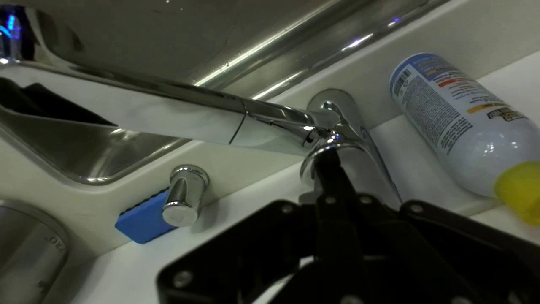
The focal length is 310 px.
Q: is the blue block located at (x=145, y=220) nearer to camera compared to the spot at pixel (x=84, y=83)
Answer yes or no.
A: no
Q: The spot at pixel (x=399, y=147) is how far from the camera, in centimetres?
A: 34.0 cm
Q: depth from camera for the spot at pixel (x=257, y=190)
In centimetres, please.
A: 41.4 cm
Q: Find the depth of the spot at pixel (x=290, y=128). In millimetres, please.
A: 257 mm
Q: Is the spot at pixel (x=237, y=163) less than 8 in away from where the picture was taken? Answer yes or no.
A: no
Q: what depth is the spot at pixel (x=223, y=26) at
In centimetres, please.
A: 43.0 cm
